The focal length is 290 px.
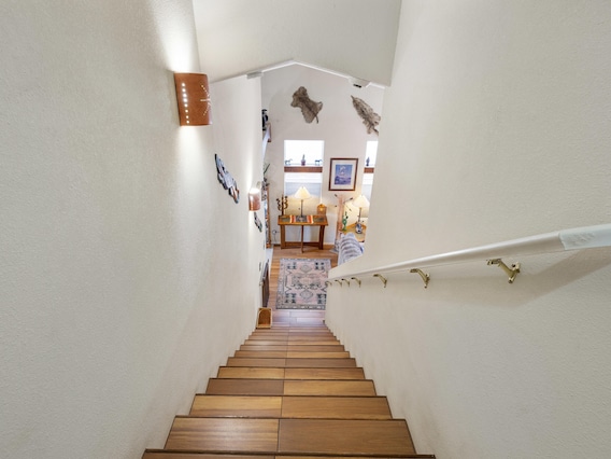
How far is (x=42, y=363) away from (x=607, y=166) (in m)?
1.22

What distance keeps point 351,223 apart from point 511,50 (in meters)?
7.17

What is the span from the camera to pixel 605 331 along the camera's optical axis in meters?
0.53

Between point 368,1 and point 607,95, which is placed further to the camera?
point 368,1

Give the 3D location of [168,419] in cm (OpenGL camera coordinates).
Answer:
(-65, -89, -133)

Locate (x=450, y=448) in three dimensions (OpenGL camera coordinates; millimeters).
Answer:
(499, -758, -1030)

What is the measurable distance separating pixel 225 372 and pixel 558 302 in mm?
2285

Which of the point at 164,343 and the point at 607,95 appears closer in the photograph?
the point at 607,95

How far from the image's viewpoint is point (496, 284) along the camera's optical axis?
831mm

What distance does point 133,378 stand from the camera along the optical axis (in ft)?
3.38

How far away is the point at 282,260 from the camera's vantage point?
7.62 m

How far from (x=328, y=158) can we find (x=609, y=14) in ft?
22.3

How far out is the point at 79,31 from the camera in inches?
29.4

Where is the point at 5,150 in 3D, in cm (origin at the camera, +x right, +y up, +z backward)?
(-60, 16, -55)

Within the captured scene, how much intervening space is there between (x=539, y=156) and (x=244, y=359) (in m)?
2.75

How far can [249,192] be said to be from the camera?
13.8 feet

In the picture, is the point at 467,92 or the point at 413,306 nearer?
the point at 467,92

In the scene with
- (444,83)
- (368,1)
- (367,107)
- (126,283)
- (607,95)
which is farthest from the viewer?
(367,107)

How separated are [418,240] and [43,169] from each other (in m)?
1.42

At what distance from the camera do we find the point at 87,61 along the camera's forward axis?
2.58 ft

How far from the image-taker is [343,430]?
4.38ft

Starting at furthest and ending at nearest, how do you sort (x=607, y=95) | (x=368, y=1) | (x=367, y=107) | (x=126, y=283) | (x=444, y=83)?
(x=367, y=107) > (x=368, y=1) > (x=444, y=83) > (x=126, y=283) > (x=607, y=95)

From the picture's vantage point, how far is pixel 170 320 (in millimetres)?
1354
